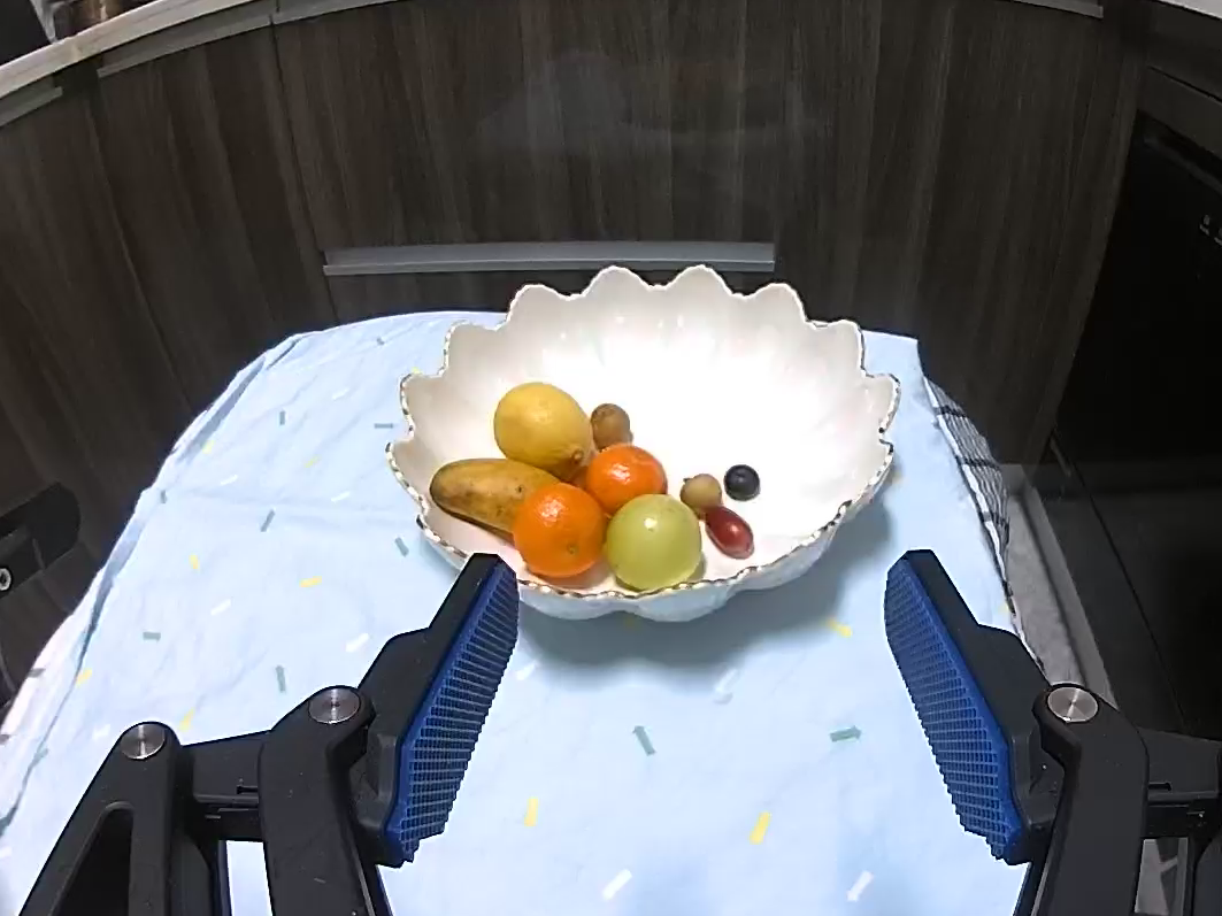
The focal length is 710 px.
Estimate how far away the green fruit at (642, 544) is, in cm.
34.8
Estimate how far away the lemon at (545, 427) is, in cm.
40.9
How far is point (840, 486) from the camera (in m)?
0.378
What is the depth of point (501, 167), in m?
0.759
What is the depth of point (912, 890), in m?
0.221
